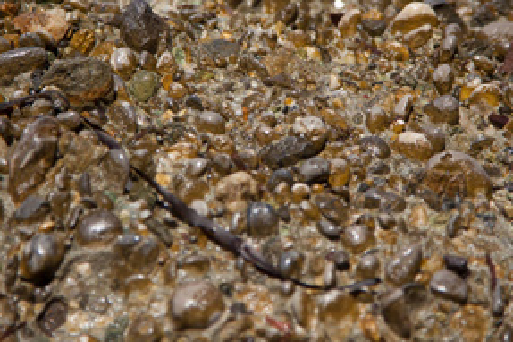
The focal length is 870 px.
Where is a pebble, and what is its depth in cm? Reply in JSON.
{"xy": [33, 156], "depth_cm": 14.6}
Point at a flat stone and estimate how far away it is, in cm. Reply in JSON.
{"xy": [81, 79], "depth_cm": 15.7}
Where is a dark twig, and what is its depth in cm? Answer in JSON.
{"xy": [161, 192], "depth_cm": 14.8}
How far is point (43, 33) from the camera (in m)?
0.165
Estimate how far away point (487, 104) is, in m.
0.168
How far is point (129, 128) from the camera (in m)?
0.156
